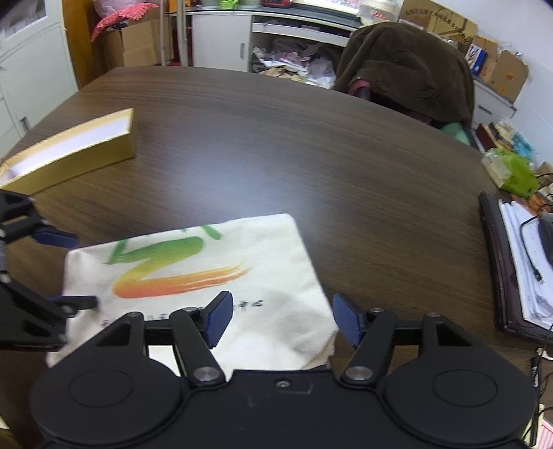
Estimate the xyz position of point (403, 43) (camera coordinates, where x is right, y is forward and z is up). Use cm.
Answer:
(52.7, 80.8, 78.1)

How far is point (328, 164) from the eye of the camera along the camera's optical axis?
1.157 ft

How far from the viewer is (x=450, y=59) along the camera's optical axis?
77.8 centimetres

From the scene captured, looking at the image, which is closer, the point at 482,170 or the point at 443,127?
the point at 482,170

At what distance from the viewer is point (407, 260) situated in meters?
0.266

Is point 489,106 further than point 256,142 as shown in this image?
Yes

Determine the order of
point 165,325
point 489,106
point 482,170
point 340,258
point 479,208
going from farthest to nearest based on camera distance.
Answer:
1. point 489,106
2. point 482,170
3. point 479,208
4. point 340,258
5. point 165,325

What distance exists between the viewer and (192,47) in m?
1.447

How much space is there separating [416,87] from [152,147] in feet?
3.265

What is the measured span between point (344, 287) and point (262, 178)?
164 mm

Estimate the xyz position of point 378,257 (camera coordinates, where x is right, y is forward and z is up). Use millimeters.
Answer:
(110, 265, -35)

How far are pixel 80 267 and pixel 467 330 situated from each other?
0.431 meters

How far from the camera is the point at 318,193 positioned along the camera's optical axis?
31.4 centimetres

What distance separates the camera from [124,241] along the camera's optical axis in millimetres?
243

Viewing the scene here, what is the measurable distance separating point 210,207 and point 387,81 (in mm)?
968

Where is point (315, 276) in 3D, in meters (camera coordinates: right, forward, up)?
(0.037, 0.243, -0.050)

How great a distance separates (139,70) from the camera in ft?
1.875

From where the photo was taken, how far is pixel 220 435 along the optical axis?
3.6cm

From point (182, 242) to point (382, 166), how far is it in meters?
0.301

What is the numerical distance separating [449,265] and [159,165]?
39.9cm

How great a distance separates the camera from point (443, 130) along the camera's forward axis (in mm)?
917

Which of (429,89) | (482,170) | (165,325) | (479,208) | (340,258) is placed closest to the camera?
(165,325)

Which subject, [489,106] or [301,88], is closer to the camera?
[301,88]
